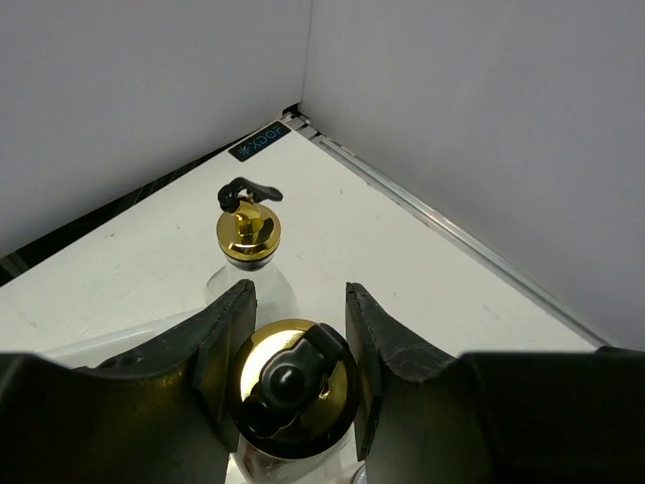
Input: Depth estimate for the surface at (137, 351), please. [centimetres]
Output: 8.1 centimetres
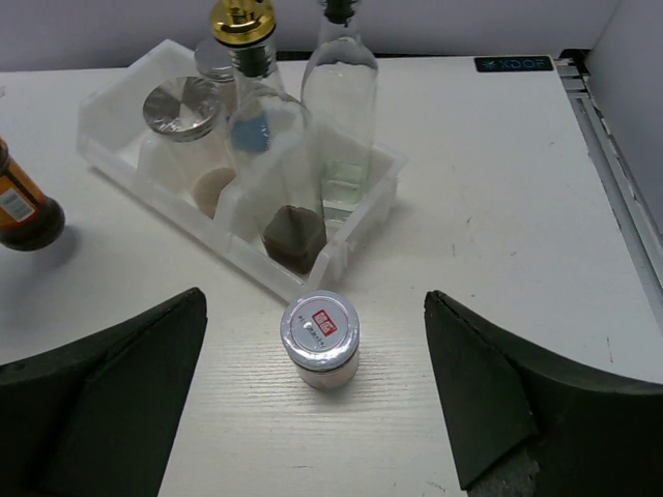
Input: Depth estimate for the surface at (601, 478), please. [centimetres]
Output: 5.7 centimetres
